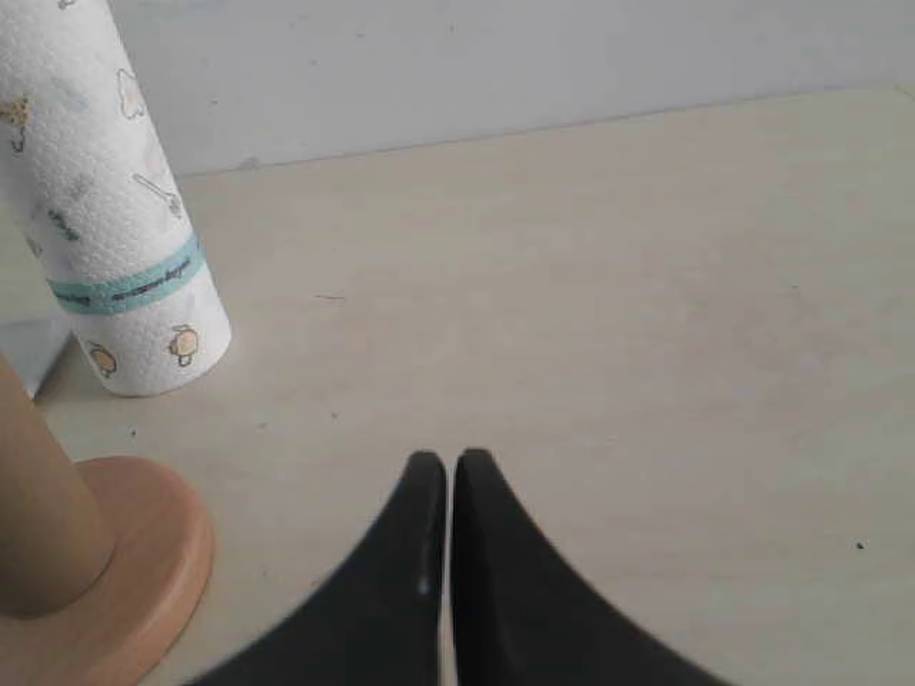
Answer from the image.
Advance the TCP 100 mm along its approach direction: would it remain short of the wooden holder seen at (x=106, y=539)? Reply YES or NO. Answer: YES
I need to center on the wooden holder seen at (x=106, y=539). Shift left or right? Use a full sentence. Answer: To reach the wooden holder seen at (x=106, y=539), the hand has to go left.
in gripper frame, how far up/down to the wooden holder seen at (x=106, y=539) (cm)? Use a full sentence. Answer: The up/down move of the end effector in its own frame that lines it up with the wooden holder seen at (x=106, y=539) is 12.6 cm down.
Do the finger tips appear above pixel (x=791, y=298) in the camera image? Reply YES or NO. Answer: NO.
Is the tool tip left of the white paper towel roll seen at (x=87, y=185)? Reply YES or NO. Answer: NO
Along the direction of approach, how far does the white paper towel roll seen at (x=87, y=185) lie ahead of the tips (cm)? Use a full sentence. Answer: Along where the gripper points, the separation between its tips and the white paper towel roll seen at (x=87, y=185) is 25.6 cm.
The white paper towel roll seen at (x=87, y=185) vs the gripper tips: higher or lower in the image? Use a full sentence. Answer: In the image, the white paper towel roll seen at (x=87, y=185) appears higher than the gripper tips.
